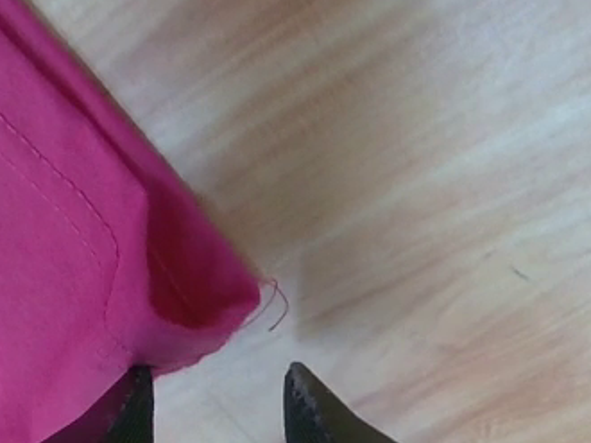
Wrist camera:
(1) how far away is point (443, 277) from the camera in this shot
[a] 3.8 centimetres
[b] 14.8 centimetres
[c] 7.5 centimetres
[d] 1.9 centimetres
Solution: b
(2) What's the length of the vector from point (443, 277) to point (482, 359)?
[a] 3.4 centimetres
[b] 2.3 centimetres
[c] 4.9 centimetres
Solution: b
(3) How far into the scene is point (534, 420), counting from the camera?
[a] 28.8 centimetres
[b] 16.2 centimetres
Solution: b
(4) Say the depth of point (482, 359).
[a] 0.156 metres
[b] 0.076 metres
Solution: a
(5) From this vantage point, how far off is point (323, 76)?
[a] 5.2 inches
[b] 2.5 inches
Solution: a
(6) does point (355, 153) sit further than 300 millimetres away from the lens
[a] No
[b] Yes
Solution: a
